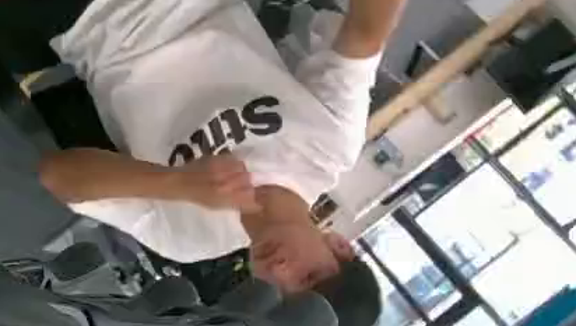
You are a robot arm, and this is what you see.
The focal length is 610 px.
From where the picture was taken, the spot at pixel [382, 175] is about 2973 mm away.
The segment joining the spot at pixel [245, 98] and the spot at pixel [158, 45] has a length of 157 mm.
The spot at pixel [285, 11] is more remote from the camera than the spot at pixel [278, 139] by 1922 mm.
In camera coordinates, the spot at pixel [158, 45] has a depth of 908 mm.
The distance between the lens and the spot at pixel [137, 66] is 907 mm.
The estimated depth of the spot at pixel [234, 84] from the camera is 920 mm.
Along the camera's viewing axis, the spot at pixel [245, 98] is 919 mm out.
